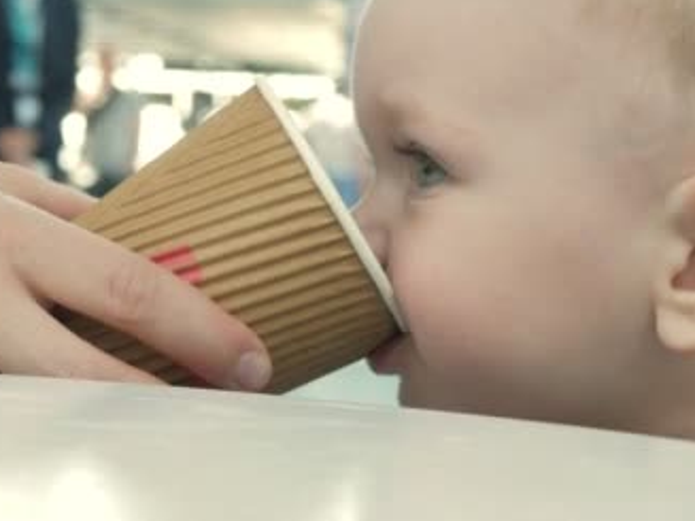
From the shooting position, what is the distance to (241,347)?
805 mm

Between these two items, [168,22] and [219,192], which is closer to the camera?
[219,192]

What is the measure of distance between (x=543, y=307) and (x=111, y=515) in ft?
1.98

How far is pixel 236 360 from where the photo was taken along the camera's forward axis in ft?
2.64

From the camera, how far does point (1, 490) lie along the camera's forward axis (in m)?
0.35

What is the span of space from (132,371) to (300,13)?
7.09 metres

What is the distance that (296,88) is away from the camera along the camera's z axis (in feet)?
25.5

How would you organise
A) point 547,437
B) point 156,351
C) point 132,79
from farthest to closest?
point 132,79 → point 156,351 → point 547,437

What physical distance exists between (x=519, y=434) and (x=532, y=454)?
0.03 metres

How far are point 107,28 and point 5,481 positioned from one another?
8086 mm

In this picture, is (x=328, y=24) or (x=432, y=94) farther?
(x=328, y=24)

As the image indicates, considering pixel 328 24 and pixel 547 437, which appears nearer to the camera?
pixel 547 437

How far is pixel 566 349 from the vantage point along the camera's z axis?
905 mm

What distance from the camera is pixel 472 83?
92 centimetres

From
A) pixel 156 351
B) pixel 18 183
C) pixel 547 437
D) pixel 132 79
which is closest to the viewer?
pixel 547 437

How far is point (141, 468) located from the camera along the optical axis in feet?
1.23

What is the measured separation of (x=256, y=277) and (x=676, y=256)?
0.28m

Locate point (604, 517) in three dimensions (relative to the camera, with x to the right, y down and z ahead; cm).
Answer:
(7, 7, 35)

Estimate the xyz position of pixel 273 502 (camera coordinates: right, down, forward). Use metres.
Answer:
(-0.02, 0.06, 0.34)

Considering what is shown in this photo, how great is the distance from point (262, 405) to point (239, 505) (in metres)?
0.14

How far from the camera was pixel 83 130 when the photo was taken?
6222mm

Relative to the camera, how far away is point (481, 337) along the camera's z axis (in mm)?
908

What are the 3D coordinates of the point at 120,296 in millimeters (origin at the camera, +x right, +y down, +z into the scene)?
(-132, 21, 782)
